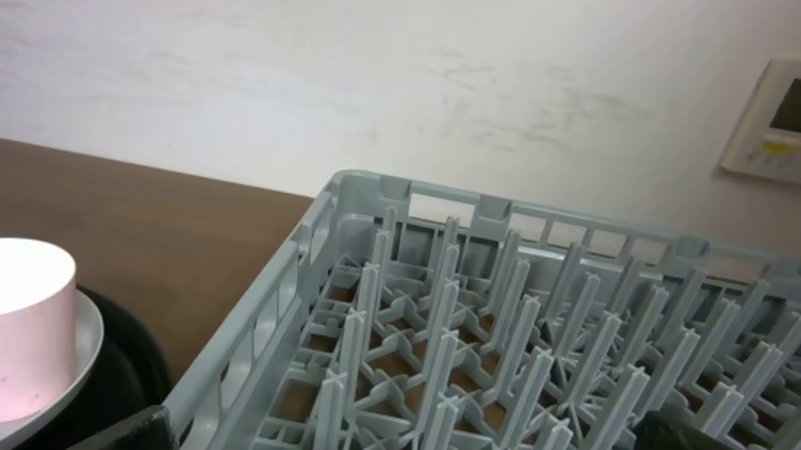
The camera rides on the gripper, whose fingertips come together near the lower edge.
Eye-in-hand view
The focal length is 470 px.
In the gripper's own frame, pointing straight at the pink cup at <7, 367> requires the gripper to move down.
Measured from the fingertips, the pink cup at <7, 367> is 252mm away.
